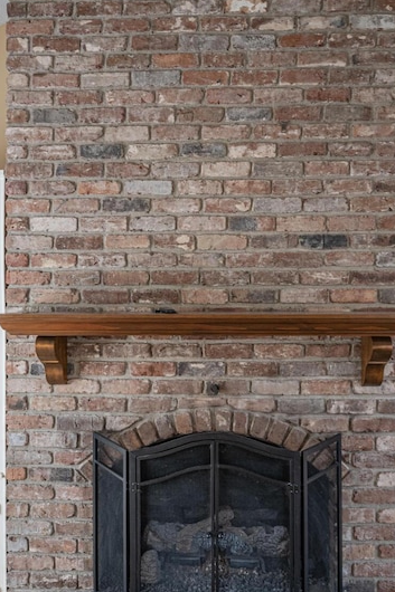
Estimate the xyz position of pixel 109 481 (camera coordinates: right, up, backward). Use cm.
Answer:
(-36, -76, -250)

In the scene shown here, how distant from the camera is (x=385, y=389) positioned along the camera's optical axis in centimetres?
256

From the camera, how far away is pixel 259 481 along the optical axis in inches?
94.2

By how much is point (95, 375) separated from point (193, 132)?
1.11 m

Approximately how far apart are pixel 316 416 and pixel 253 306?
53cm

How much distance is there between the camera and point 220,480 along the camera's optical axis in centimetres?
240

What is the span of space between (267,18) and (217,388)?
5.14ft

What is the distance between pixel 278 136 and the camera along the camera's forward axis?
8.45 ft

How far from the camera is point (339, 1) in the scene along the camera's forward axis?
101 inches

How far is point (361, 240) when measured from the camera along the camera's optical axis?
8.38ft

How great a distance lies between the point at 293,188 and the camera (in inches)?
101

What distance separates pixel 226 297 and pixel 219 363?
28 cm

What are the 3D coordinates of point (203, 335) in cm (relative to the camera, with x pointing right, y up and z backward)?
(2, -16, -245)

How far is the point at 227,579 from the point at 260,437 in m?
0.57

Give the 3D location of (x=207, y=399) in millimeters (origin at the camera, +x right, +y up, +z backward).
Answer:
(43, -436, -2567)

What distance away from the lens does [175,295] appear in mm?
2581

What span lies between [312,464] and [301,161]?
4.07 feet

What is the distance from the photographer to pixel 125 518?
92.9 inches
